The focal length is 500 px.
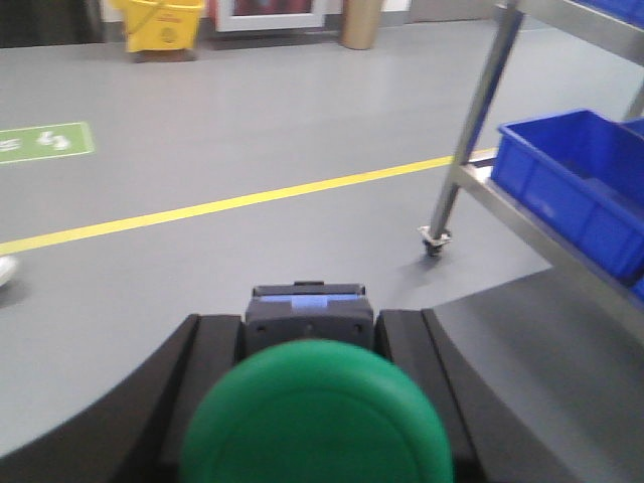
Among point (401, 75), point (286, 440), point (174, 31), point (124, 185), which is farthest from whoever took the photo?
point (401, 75)

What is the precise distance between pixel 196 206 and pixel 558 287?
4.139 feet

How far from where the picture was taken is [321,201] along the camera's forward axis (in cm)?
189.3

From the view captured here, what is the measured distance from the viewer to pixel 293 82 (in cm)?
274.6

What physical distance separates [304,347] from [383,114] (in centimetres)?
254.9

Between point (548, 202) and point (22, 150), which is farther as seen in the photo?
point (22, 150)

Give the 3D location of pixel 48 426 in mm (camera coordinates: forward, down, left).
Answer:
(1122, 463, 584)

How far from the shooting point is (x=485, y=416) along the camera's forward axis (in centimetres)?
8.2

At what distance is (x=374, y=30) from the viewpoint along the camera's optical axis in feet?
10.600

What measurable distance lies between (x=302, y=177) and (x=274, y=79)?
0.952m

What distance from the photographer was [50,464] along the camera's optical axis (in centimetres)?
6.6

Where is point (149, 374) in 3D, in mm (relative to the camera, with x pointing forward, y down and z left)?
(92, 29, 29)

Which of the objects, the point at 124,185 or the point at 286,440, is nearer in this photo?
the point at 286,440

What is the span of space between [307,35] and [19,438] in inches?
114.36

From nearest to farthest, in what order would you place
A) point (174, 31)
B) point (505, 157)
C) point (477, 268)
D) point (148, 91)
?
point (505, 157)
point (477, 268)
point (148, 91)
point (174, 31)

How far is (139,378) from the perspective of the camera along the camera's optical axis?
0.297ft

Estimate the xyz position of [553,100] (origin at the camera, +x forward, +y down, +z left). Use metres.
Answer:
(2.875, -0.686, -1.400)

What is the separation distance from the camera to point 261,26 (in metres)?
3.049

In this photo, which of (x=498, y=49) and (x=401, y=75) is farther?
(x=401, y=75)

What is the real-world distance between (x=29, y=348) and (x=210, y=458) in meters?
1.421

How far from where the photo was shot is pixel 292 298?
0.461 feet

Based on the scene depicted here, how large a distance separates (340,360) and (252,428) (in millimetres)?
16

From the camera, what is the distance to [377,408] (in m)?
0.073
